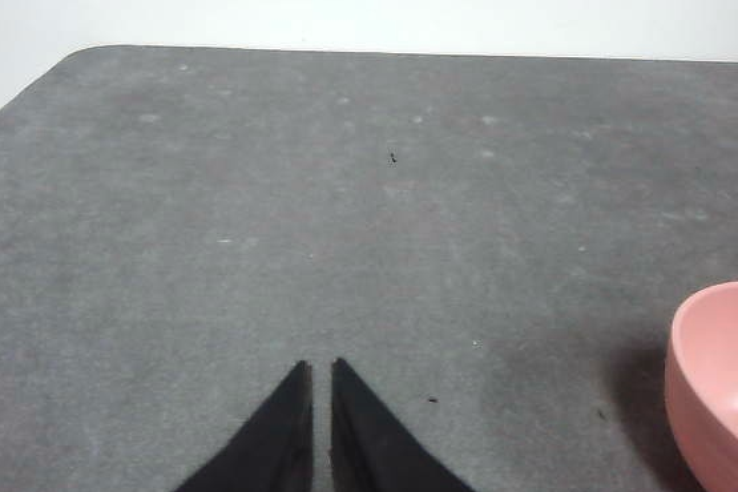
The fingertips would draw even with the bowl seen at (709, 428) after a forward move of 6.3 centimeters.
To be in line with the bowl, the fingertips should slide 12.9 centimeters right.
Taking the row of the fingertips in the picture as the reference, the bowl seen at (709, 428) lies below it.
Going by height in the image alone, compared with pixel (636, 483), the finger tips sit higher.
